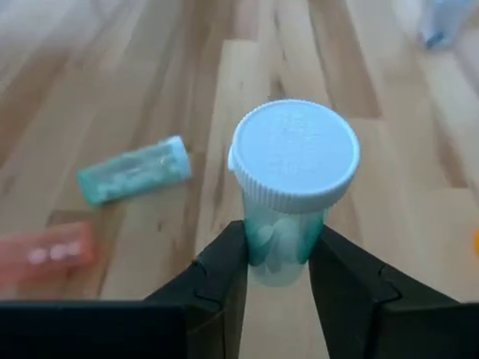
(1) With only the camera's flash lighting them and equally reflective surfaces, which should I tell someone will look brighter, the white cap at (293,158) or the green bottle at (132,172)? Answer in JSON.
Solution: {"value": "the white cap"}
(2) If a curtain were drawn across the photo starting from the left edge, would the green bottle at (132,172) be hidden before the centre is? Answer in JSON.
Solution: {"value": "yes"}
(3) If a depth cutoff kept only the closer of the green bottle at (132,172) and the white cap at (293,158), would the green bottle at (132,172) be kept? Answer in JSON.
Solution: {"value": "no"}
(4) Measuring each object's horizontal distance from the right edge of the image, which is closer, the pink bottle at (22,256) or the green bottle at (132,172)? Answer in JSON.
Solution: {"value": "the green bottle"}
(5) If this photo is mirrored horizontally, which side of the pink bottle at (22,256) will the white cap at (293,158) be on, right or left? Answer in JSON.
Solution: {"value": "left"}
